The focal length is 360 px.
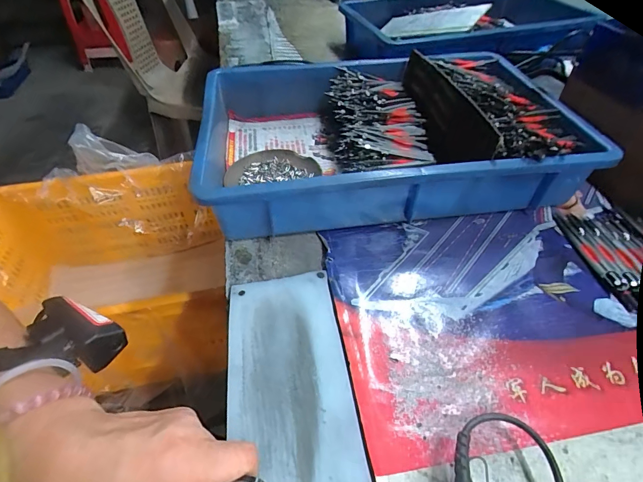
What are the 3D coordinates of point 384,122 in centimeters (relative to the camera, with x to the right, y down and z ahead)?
(8.0, -14.9, 45.4)

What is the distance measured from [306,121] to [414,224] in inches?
10.09

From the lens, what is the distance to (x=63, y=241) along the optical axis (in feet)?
2.589

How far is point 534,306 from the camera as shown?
1.111 feet

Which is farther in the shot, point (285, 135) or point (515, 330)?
point (285, 135)

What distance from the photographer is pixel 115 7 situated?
1137 mm

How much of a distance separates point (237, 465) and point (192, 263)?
2.374 ft

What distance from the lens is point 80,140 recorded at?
650mm

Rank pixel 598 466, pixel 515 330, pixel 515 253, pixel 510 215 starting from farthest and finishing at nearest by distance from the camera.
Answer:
pixel 510 215
pixel 515 253
pixel 515 330
pixel 598 466

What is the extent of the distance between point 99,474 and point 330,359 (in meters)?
0.165

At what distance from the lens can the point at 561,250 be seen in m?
0.386

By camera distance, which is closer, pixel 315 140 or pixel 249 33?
pixel 315 140

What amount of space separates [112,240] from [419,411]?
2.558 ft

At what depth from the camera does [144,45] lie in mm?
1260

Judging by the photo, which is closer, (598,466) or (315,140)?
(598,466)

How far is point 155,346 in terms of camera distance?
56.5 centimetres

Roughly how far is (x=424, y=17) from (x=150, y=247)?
77.8cm

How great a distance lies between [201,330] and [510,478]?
0.475 meters

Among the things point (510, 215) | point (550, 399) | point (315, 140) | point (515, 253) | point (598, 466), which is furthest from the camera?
point (315, 140)

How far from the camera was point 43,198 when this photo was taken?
692 mm

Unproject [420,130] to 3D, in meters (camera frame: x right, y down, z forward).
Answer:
(0.127, -0.142, 0.465)

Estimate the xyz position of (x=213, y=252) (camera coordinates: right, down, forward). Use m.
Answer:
(-0.260, 0.028, 0.866)

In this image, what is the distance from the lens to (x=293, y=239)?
0.394 meters
